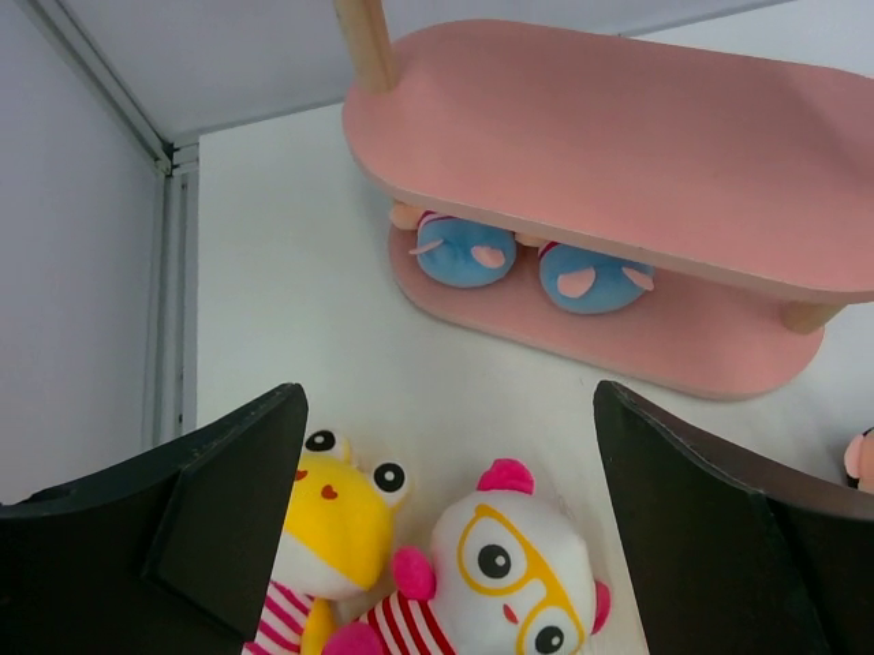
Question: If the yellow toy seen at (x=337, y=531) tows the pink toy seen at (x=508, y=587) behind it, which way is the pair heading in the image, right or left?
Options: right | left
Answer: left

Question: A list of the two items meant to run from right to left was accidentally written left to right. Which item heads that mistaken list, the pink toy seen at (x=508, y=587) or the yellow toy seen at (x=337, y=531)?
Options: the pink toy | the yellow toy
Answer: the yellow toy

